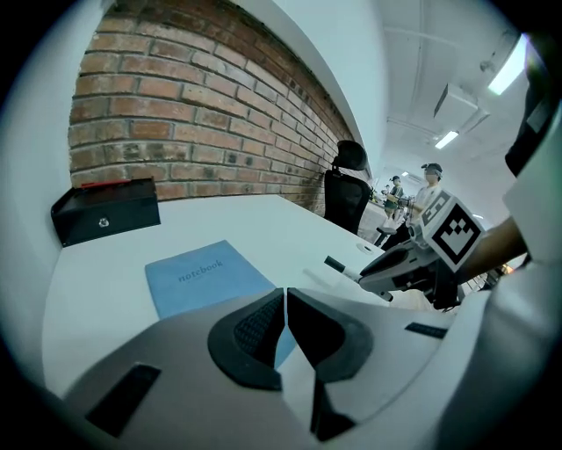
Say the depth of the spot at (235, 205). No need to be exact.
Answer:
~448 mm
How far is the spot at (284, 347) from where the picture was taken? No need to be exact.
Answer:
~118 mm
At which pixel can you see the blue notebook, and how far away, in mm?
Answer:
(206, 277), 170 mm
